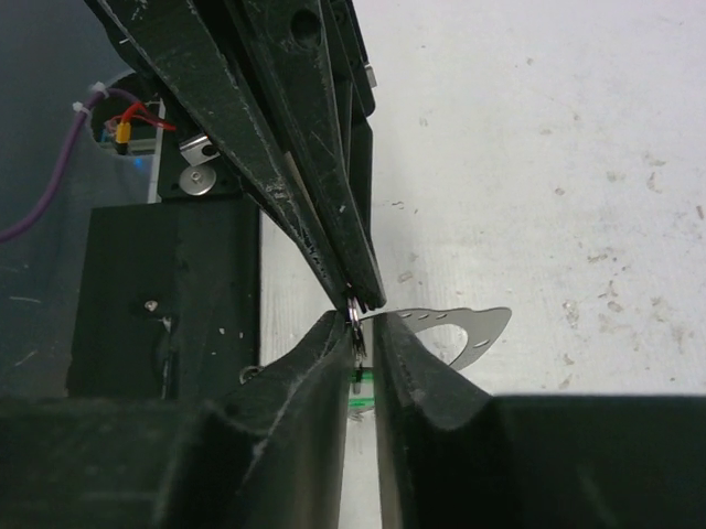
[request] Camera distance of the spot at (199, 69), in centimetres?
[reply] 12.3 centimetres
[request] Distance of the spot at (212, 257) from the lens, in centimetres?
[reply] 37.2 centimetres
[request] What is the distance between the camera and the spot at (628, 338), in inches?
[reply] 13.0 inches
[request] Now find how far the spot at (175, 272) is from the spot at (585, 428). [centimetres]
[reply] 36.8 centimetres
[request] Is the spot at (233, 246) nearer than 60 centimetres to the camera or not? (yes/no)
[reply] yes
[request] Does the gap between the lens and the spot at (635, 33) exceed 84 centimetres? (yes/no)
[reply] no
